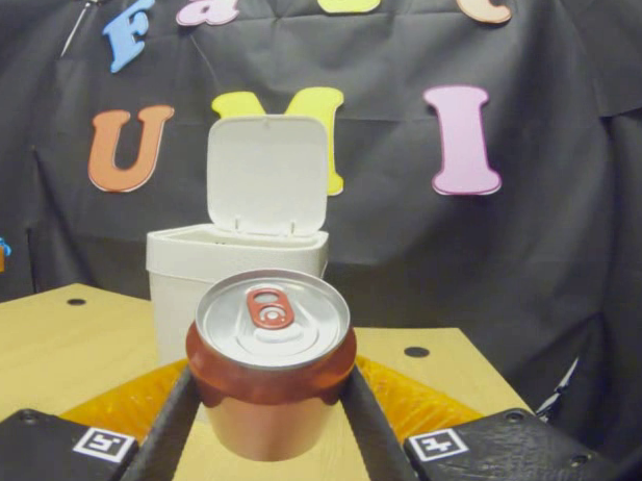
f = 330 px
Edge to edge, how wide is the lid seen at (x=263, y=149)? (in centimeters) That'd be about 19.3 cm.
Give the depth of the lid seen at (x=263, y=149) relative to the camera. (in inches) I'd say 20.0 in.
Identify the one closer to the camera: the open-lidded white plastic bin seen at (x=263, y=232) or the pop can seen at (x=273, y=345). Closer: the pop can
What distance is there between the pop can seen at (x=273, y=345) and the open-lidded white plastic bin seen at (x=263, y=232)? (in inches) Around 16.8 in.
